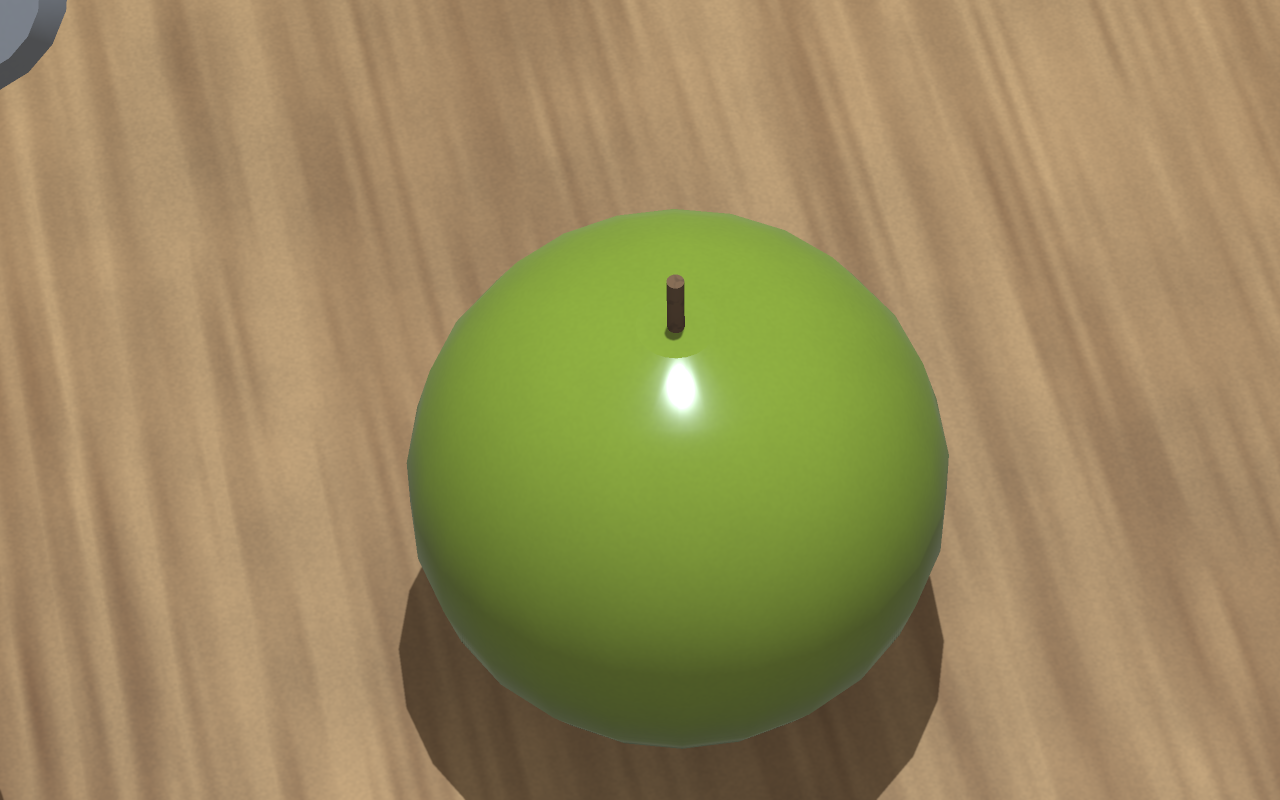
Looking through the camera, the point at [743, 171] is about 78.9 centimetres away.
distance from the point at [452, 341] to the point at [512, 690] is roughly 5.2 centimetres
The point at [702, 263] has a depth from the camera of 68.6 centimetres.
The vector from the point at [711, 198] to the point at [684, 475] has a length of 12.5 centimetres.
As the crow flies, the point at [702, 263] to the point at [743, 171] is 10.5 centimetres.
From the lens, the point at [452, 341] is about 69.9 centimetres away.
